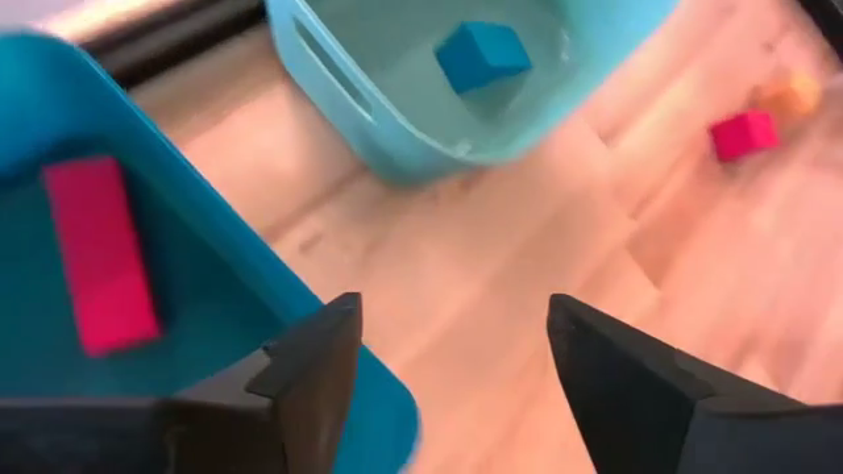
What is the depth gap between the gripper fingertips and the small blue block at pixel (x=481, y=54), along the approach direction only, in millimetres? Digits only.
160
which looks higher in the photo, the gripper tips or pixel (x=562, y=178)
pixel (x=562, y=178)
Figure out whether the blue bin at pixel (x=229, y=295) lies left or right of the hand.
left
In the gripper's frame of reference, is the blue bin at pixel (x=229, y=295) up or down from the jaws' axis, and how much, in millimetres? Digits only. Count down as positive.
34
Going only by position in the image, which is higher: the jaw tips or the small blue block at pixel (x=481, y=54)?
the small blue block at pixel (x=481, y=54)
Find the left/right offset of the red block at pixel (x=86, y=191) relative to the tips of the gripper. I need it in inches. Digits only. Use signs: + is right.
-5.7
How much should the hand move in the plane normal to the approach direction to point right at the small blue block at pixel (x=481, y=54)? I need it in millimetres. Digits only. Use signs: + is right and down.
21, -72
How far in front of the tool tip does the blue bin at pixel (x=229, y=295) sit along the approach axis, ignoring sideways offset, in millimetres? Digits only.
77
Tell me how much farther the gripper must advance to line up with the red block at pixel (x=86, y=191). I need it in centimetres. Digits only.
6.7
